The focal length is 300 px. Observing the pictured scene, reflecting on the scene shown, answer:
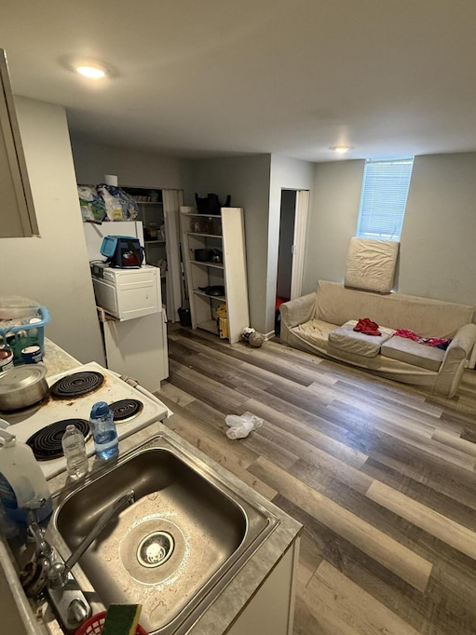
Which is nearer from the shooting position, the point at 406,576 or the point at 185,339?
the point at 406,576

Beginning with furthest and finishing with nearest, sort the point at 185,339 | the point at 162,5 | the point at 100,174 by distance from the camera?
the point at 185,339, the point at 100,174, the point at 162,5

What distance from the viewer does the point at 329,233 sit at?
4274 mm

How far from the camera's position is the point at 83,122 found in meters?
2.50

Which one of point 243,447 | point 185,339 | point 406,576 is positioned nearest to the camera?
point 406,576

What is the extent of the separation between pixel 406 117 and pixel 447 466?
2.44 meters

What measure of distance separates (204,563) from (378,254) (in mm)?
3752

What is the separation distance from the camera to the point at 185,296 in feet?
15.8

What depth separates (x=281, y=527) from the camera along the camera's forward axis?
2.79ft

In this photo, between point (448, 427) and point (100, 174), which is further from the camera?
point (100, 174)

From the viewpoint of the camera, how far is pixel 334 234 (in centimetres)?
422

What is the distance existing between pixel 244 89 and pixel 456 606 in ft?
9.16

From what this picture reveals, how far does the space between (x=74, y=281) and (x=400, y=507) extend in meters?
2.74

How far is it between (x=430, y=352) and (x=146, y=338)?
287 cm

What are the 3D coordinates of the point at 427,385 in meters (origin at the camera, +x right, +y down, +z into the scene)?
(1.94, 0.70, 2.92)

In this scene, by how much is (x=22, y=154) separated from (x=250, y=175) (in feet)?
11.1

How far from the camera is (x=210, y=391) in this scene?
3.01m

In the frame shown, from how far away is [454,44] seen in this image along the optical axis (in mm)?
1095

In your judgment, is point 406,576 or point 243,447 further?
point 243,447

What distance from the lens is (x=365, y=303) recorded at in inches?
151

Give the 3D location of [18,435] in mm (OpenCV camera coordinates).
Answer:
(-802, 436, 1156)

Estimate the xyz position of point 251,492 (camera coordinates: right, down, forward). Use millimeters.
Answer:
(48, 576, 975)

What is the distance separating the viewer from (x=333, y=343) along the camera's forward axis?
3.51 metres
